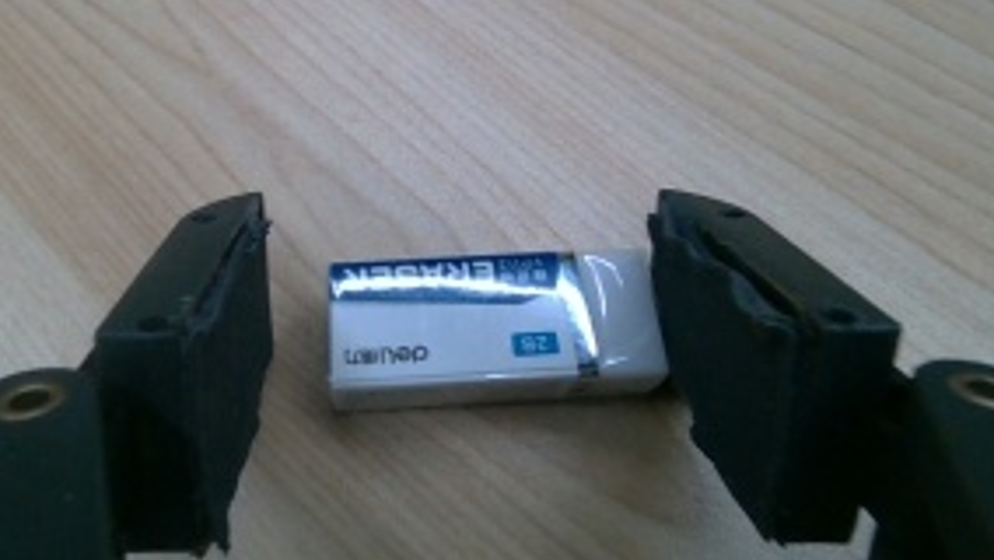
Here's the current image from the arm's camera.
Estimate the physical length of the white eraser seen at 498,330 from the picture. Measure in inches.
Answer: Judging from the image, the white eraser seen at 498,330 is about 1.6 inches long.
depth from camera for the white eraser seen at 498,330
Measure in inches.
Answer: In this image, the depth of the white eraser seen at 498,330 is roughly 3.9 inches.
